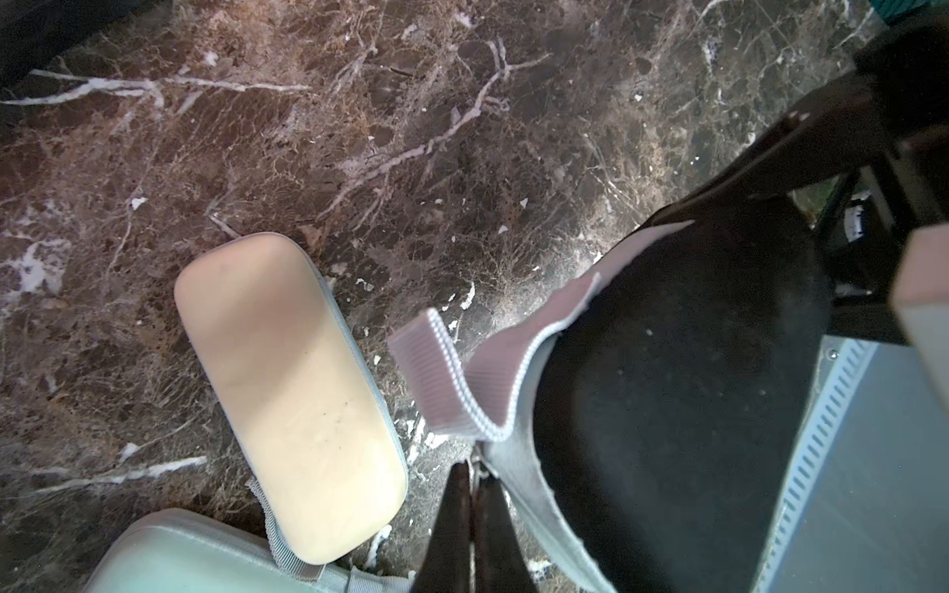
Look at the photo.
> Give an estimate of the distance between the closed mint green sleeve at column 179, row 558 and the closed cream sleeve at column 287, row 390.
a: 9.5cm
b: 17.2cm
a
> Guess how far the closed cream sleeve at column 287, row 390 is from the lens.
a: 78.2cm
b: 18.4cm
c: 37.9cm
b
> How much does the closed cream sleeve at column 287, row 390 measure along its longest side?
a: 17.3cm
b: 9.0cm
a
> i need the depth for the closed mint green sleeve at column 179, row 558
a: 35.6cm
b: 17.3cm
b
